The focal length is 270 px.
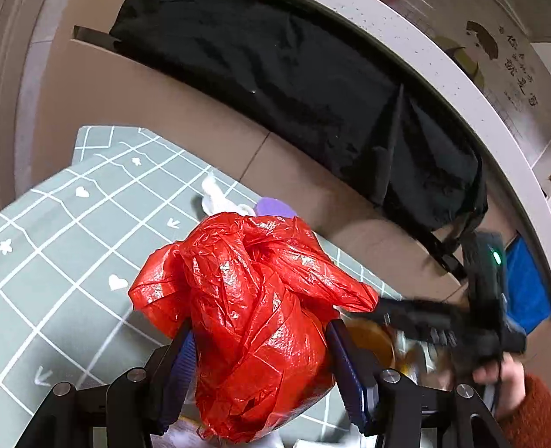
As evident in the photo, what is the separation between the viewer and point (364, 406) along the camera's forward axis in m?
0.062

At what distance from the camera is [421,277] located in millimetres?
424

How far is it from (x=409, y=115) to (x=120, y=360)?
400 mm

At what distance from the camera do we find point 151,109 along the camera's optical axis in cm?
36.3

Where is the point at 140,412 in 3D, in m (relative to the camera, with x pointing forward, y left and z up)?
(0.052, 0.036, -0.050)

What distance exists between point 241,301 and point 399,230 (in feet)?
1.225

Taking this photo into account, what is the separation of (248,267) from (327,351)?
0.155ft

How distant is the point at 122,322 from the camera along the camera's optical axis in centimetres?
16.0

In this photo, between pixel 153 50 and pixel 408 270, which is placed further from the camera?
pixel 408 270

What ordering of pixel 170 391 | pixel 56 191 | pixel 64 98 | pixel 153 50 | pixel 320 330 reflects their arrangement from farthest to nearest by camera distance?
pixel 64 98 → pixel 153 50 → pixel 56 191 → pixel 320 330 → pixel 170 391

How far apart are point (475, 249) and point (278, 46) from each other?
31.1cm

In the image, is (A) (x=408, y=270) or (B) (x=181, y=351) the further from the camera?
(A) (x=408, y=270)

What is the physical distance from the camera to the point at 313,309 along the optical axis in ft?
0.346

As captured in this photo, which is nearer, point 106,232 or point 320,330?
point 320,330

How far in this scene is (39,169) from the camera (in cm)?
44.1

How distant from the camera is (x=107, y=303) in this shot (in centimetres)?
16.3

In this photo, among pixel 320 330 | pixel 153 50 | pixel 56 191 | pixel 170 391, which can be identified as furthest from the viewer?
pixel 153 50

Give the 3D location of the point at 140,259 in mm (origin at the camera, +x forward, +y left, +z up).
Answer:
(209, 116, -29)

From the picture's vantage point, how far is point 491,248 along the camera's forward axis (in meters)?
0.170

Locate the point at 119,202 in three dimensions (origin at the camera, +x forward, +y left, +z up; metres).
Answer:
(0.240, 0.158, 0.026)

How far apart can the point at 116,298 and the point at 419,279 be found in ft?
1.507

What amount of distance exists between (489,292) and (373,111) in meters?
0.246

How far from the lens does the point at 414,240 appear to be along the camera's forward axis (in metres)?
0.398
